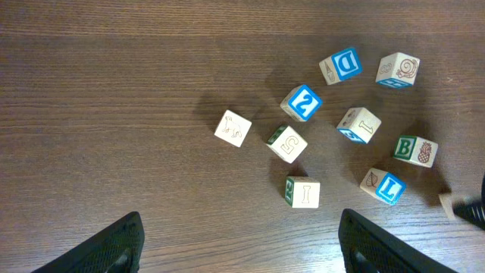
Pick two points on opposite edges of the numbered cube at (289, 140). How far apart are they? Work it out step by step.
Real size ~ 3.2 cm
Endpoints: (277, 154), (297, 132)
Size in the image = sqrt((297 - 277)**2 + (154 - 132)**2) = 30 px
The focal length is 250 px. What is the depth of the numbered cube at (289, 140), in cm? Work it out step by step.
Distance from the camera = focal length * real size / size in the image = 250 * 3.2 / 30 = 26.7 cm
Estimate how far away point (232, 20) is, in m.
0.286
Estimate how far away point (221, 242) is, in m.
0.297
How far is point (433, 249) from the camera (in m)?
0.334
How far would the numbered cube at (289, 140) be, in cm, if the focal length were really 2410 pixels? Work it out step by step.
Distance from the camera = focal length * real size / size in the image = 2410 * 3.2 / 30 = 257.1 cm
